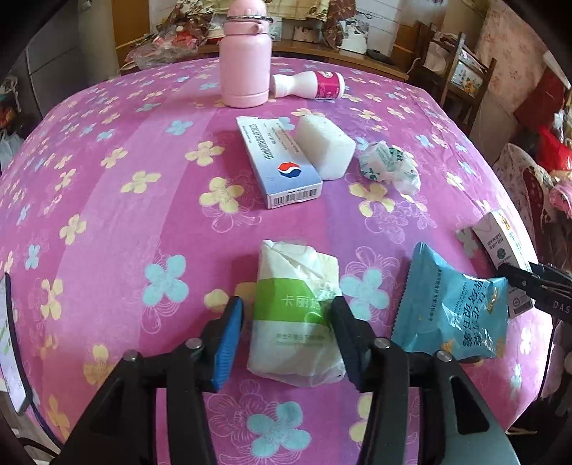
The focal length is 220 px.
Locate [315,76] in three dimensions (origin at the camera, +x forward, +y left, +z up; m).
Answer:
(0.253, -0.045, 0.251)

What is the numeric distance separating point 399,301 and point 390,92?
533 mm

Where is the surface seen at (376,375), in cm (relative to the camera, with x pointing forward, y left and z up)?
(6.4, -3.3, -4.6)

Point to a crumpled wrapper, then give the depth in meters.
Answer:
(390,166), 0.178 meters

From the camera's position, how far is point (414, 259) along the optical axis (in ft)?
0.49

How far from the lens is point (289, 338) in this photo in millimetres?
101

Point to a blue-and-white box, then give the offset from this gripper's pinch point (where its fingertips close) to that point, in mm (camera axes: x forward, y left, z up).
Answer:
[282, 165], offset (37, 2, 99)

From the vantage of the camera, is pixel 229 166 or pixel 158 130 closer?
pixel 229 166

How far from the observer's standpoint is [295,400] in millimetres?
103

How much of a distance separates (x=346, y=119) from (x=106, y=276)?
330mm

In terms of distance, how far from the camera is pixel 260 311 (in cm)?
10.9

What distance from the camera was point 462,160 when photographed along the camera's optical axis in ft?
0.91

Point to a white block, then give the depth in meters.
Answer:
(327, 145), 0.160 meters

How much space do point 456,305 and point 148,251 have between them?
22.1 centimetres

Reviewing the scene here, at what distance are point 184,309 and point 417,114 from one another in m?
0.53

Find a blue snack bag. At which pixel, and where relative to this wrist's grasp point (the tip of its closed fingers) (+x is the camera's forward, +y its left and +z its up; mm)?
(452, 311), offset (-22, -110, -8)

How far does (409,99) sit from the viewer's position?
0.41 meters

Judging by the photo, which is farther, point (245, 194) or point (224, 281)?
point (245, 194)

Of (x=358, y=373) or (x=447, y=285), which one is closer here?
(x=358, y=373)

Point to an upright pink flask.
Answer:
(245, 57)

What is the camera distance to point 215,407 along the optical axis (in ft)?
0.31

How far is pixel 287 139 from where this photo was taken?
0.611 ft

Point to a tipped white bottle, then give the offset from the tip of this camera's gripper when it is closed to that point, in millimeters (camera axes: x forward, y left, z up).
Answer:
[311,86], offset (131, -39, 271)
